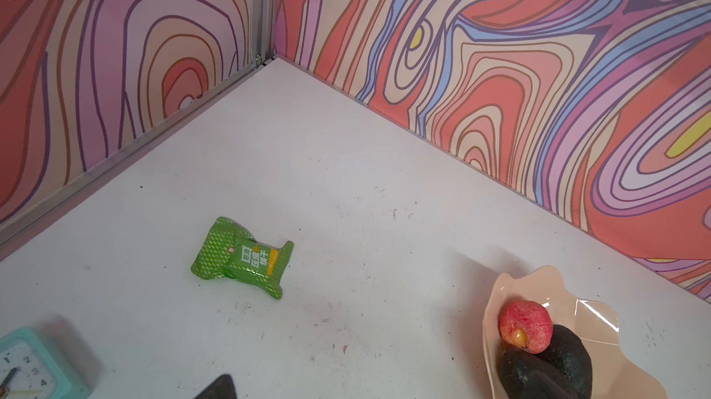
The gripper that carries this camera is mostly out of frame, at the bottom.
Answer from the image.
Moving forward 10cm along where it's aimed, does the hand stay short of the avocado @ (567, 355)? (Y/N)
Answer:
Y
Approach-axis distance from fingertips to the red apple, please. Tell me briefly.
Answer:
Estimated 20.4cm.
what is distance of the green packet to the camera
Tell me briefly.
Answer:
Approximately 30.0cm.
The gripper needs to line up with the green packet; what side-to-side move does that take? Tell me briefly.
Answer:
Close to 14.3cm to the left.
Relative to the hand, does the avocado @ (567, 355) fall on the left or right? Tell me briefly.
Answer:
Right for the avocado @ (567, 355).
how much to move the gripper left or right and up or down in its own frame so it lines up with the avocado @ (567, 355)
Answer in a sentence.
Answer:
Shift 23.1cm to the right and 19.3cm down.
